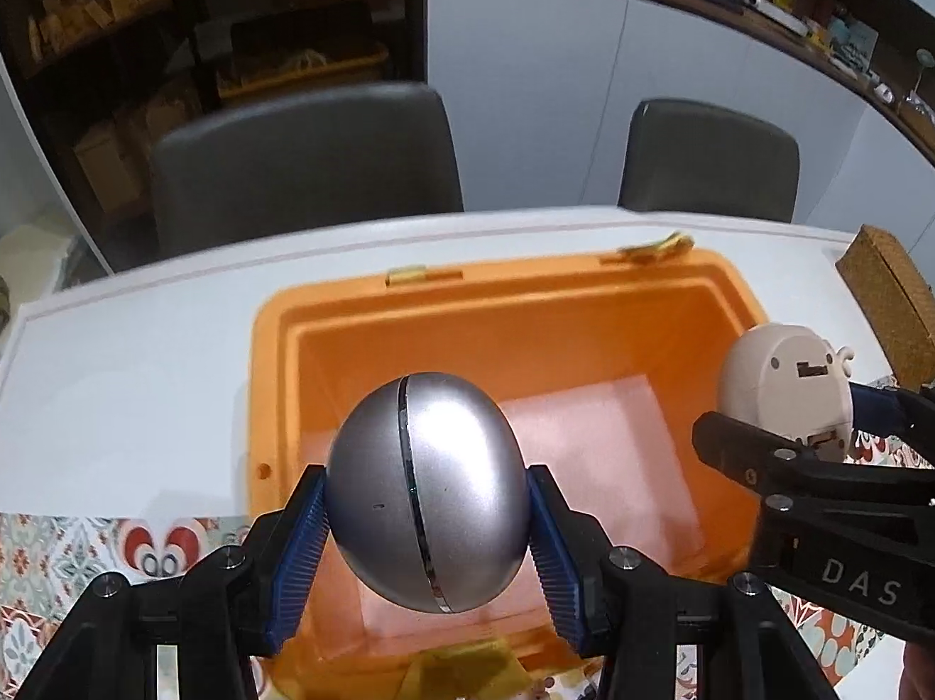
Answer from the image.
Is the orange bin near (x=539, y=326) farther from the camera or closer to it than the silver egg?

Farther

Is a gripper opening of 5 inches too small to fit around the silver egg?

Nope

For the silver egg to reach the orange bin near (x=539, y=326), which vertical direction in the image does it need to move?

Up

